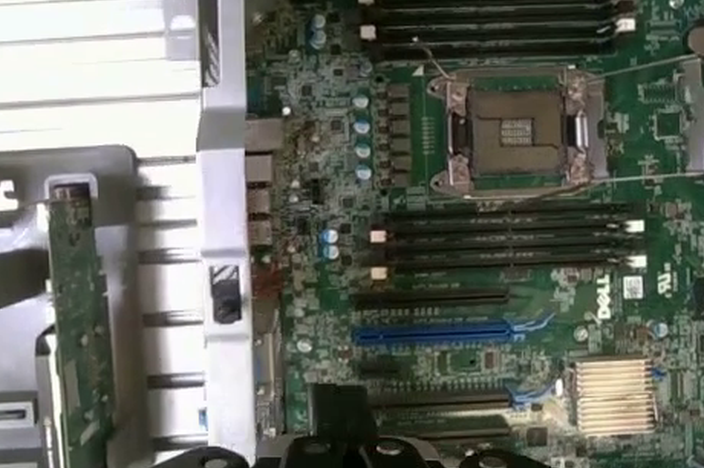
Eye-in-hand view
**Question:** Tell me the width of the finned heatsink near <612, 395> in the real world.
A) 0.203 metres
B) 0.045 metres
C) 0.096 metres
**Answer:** B) 0.045 metres

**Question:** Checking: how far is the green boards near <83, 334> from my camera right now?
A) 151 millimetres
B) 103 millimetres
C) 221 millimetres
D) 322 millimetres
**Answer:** D) 322 millimetres

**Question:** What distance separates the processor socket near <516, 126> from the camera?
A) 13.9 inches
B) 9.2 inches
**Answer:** A) 13.9 inches

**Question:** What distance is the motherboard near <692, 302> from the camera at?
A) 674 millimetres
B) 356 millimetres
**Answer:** B) 356 millimetres

